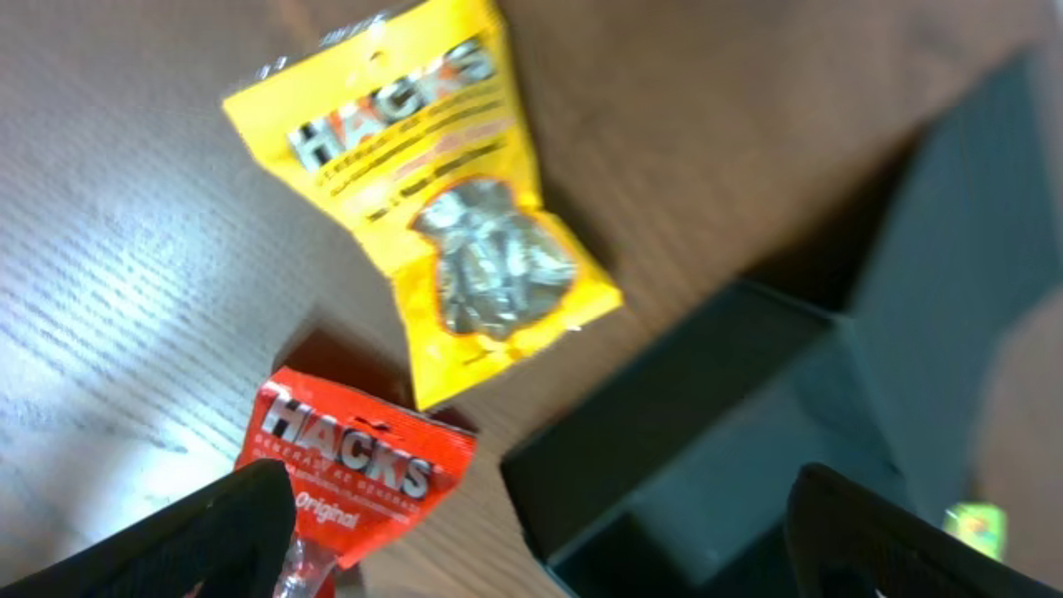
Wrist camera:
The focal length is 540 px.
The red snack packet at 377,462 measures 9.7 centimetres across.
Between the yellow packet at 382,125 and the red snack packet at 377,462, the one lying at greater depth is the red snack packet.
